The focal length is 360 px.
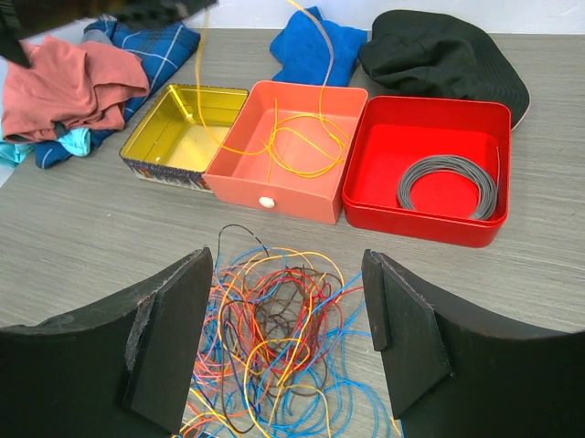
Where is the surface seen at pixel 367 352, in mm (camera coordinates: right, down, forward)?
(81, 148, 392)

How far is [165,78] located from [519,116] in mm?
624

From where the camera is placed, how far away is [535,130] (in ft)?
1.616

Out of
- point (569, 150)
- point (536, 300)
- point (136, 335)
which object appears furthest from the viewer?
point (569, 150)

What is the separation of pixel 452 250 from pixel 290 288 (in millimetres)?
203

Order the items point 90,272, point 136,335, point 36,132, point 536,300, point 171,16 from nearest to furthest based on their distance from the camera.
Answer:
point 136,335, point 171,16, point 536,300, point 90,272, point 36,132

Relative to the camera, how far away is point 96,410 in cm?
6.9

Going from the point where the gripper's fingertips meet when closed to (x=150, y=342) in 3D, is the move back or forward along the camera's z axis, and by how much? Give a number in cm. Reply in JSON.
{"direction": "back", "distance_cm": 6.1}

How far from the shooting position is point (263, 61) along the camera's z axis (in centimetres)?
68.9

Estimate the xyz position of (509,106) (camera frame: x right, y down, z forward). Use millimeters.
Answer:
(286, -149, 470)

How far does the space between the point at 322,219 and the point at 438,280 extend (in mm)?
161

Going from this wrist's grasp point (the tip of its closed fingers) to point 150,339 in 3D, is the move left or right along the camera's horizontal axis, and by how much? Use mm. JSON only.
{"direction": "left", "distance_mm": 33}

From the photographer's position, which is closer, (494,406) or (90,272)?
(494,406)

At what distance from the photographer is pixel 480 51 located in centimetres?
53.6

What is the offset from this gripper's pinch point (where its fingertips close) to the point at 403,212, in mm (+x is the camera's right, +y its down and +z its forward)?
(127, -25, 257)

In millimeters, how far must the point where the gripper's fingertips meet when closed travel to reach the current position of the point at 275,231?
345

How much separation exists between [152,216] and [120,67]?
308mm

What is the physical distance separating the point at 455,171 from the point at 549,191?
11.3 centimetres

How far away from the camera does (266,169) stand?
1.805ft

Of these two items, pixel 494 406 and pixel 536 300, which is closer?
pixel 494 406

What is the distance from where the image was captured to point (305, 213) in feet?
1.560

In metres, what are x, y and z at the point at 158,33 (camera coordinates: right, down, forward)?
(-0.277, -0.380, 0.726)

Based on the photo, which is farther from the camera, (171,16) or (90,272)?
(90,272)

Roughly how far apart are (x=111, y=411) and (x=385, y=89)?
23.65 inches

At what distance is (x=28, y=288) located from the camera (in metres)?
0.527

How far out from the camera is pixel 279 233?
0.490 m

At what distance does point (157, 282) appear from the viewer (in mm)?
105
